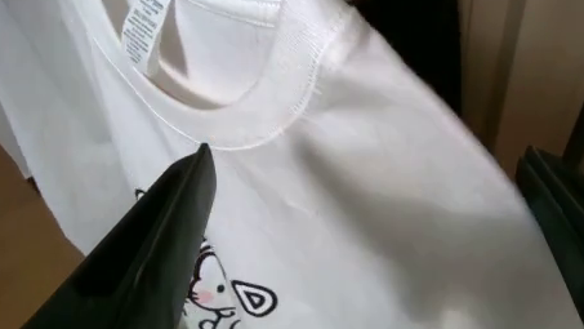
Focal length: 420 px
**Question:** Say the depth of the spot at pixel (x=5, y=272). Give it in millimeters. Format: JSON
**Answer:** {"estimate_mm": 1543}

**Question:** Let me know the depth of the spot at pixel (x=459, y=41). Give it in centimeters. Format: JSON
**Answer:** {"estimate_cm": 72.8}

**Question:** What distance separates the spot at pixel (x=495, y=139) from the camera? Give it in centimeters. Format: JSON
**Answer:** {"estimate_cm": 79.9}

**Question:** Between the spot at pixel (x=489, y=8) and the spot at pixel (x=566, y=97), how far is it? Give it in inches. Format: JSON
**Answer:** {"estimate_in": 7.6}

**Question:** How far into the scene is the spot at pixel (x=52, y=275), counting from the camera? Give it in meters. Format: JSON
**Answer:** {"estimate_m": 1.510}

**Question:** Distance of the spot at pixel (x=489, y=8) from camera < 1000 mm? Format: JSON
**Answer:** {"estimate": true}

